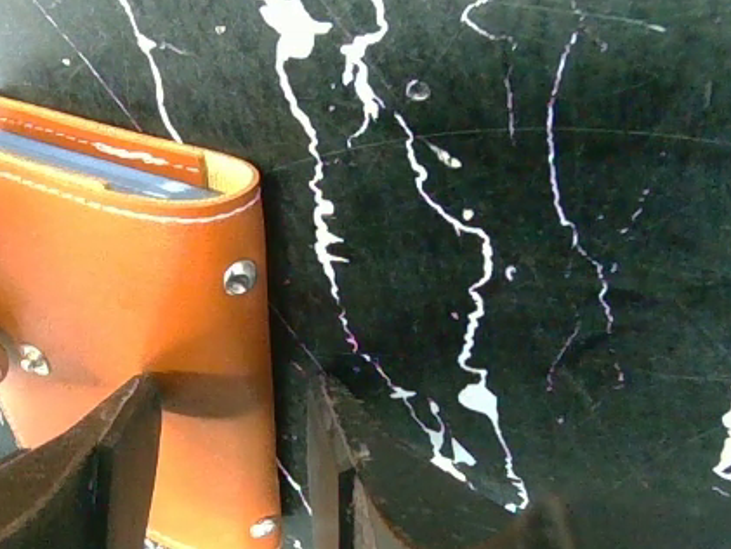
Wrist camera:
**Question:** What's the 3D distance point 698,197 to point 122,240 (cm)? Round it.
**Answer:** 9 cm.

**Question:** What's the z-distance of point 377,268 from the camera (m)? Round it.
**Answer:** 0.13 m.

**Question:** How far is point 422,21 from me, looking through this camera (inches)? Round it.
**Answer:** 4 in.

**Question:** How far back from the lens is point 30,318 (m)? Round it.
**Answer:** 0.15 m.

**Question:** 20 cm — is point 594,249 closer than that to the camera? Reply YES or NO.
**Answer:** YES.

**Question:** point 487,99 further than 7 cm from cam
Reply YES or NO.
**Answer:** YES.

